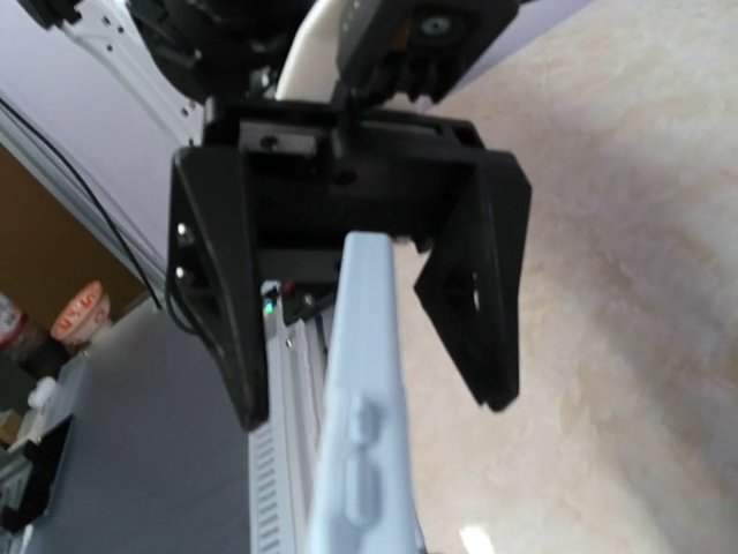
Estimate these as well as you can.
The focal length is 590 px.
For this photo, is the surface at (392, 337) or the surface at (163, 481) closer to the camera?
the surface at (392, 337)
What's the distance from my viewpoint to the surface at (685, 255)? Answer in centimeters.
approximately 35.2 cm
How much distance separates the camera from the surface at (108, 43)? Answer in centimeters.
approximately 44.9 cm
If I'm looking through this camera, how far away is the surface at (285, 272)? Answer in centimeters.
approximately 22.1 cm
The surface at (562, 171) closer than 30 cm to the lens?
no
If I'm looking through this camera, how far away is the surface at (316, 301)? Answer in centimeters.
approximately 55.9 cm
what is distance between the surface at (285, 272) and the surface at (108, 43)
Answer in centimeters.
approximately 35.0 cm
